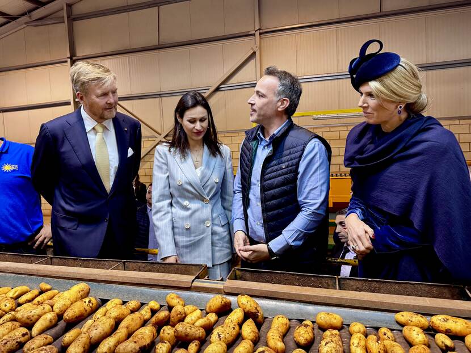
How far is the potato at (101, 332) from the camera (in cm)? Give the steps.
Edge pixels: (89, 341), (115, 321)
Actual span ~ 10.0 cm
Span in pixels = sqrt((115 - 89)**2 + (341 - 321)**2) = 33 px
Focal length ~ 350 px
Depth = focal length * actual span / span in pixels = 350 * 10.0 / 33 = 106.1 cm
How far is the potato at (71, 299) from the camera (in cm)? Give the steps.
Edge pixels: (53, 311), (88, 285)
Actual span ~ 15.9 cm
Span in pixels = sqrt((88 - 53)**2 + (311 - 285)**2) = 44 px
Depth = focal length * actual span / span in pixels = 350 * 15.9 / 44 = 126.5 cm
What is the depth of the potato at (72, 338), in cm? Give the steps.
Edge pixels: (79, 328), (62, 346)
Actual span ~ 7.8 cm
Span in pixels = sqrt((79 - 62)**2 + (346 - 328)**2) = 25 px
Depth = focal length * actual span / span in pixels = 350 * 7.8 / 25 = 109.2 cm
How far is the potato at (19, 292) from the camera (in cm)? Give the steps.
Edge pixels: (8, 297), (27, 286)
Actual span ~ 8.5 cm
Span in pixels = sqrt((27 - 8)**2 + (297 - 286)**2) = 22 px
Depth = focal length * actual span / span in pixels = 350 * 8.5 / 22 = 135.2 cm
